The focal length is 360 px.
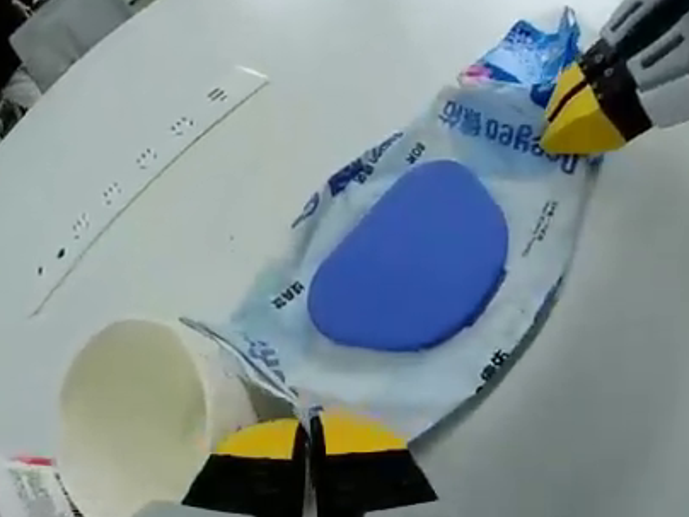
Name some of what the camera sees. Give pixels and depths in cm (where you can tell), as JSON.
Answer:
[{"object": "wipes pack", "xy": [422, 258], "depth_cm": 16.5}, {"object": "paper cup", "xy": [142, 415]}, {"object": "table", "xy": [265, 5], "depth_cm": 37.0}]

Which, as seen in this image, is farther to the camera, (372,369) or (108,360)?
(372,369)

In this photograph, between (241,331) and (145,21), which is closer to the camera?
(241,331)

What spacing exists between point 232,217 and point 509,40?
0.256 m

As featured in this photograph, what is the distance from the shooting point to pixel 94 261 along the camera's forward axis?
8.94 inches

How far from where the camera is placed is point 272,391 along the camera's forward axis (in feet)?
0.396

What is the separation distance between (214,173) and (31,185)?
1.038 feet

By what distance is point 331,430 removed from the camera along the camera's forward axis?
9.2 cm

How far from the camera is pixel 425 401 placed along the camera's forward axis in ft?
0.455

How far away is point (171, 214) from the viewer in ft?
0.752

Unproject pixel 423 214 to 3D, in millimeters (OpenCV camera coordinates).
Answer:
(40, -22, 176)

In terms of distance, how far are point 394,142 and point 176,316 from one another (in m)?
0.163

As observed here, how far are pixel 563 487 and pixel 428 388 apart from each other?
3.29 inches

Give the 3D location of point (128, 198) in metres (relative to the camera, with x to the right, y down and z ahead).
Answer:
(-0.172, -0.048, 0.249)

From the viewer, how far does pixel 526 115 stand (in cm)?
17.6

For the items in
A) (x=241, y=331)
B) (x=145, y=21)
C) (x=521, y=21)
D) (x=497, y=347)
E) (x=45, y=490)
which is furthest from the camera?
(x=145, y=21)

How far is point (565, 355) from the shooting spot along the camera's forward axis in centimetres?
14.1

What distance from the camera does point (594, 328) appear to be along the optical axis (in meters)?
0.142
